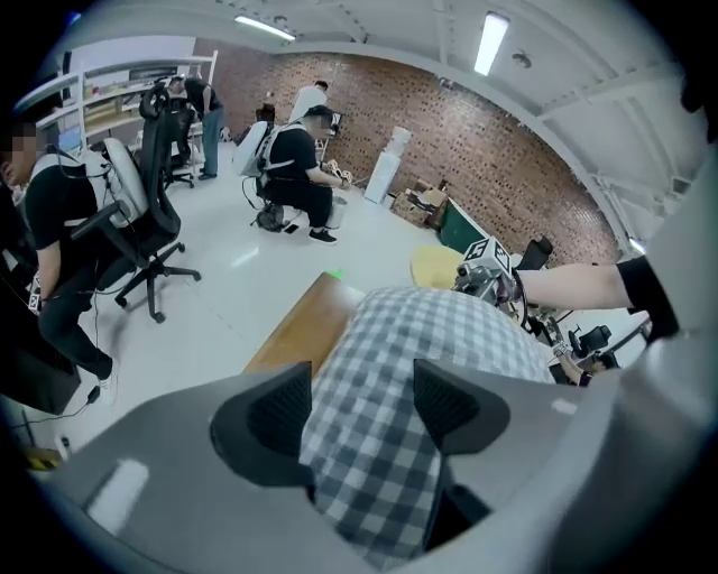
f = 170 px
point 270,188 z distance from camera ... 3.3 ft.
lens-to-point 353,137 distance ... 7.8 ft.
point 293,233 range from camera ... 4.6 ft.
